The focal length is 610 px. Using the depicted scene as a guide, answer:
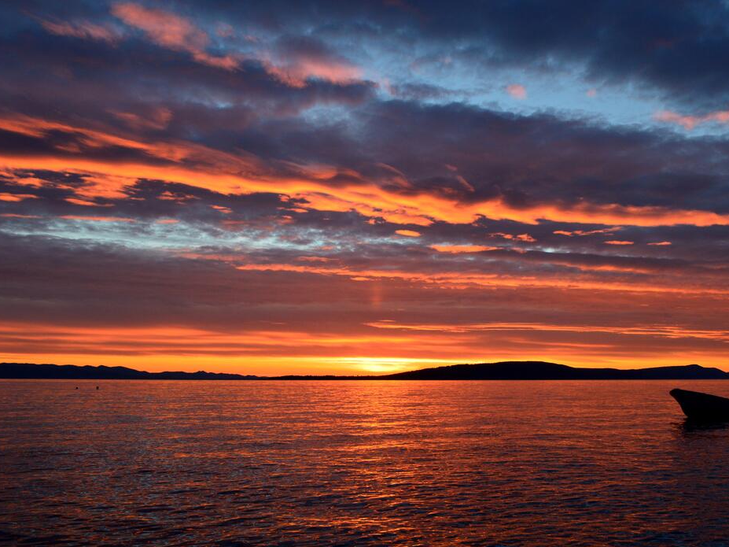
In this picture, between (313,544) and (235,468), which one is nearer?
(313,544)

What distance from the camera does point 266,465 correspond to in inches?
1677

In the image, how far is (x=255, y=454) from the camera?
48.6 m

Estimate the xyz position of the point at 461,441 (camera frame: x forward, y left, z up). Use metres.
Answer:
(57.77, -9.43, -16.35)

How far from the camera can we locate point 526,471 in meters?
37.8

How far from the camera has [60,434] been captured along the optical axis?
6500cm

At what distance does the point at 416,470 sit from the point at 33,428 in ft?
174

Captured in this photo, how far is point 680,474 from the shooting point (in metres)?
36.1

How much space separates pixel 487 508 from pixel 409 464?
1596 centimetres

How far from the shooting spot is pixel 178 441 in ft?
195

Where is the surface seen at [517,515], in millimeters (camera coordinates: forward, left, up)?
(25780, -6736, -10632)

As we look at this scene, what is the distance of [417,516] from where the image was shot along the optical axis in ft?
86.0

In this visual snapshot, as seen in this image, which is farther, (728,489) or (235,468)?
(235,468)

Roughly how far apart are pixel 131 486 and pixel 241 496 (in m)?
7.56

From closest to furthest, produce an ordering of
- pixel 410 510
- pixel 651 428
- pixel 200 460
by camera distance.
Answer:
pixel 410 510 → pixel 200 460 → pixel 651 428

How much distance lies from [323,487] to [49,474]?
17567 millimetres

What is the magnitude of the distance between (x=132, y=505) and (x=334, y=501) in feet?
31.2

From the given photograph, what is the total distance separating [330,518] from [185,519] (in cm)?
619

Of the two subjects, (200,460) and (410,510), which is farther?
(200,460)

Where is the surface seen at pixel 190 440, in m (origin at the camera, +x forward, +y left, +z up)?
(59.96, 16.67, -16.27)

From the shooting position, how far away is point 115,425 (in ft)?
258

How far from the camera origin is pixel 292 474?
38.4 meters

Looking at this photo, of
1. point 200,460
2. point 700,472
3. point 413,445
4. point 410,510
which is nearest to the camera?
point 410,510
